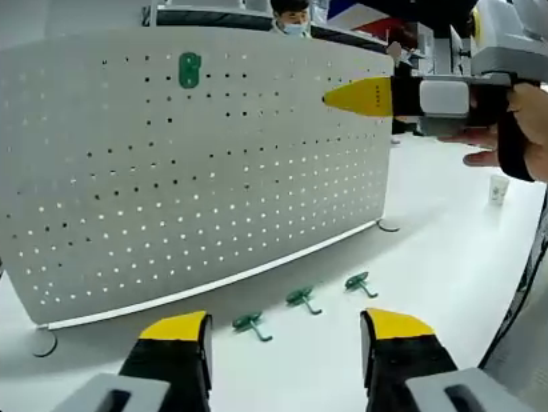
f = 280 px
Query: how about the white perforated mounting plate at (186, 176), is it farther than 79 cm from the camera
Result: no
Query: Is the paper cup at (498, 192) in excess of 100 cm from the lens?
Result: no
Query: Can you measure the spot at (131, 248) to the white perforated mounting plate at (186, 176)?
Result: approximately 12.0 cm
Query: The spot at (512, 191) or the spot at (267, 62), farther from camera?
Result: the spot at (512, 191)
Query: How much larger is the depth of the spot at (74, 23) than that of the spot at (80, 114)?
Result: approximately 146.4 cm
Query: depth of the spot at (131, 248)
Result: approximately 33.1 cm
